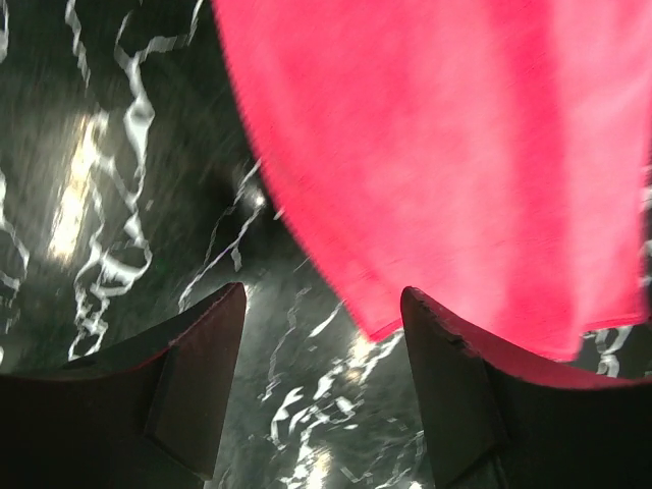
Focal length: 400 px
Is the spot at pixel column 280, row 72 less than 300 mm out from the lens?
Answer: yes
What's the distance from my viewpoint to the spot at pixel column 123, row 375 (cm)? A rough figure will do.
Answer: It's 6 cm away.
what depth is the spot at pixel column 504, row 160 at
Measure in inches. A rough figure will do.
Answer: The camera is 9 in from the spot at pixel column 504, row 160.
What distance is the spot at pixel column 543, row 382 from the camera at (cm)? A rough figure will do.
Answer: 6 cm.
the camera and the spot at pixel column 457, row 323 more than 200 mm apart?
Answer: no
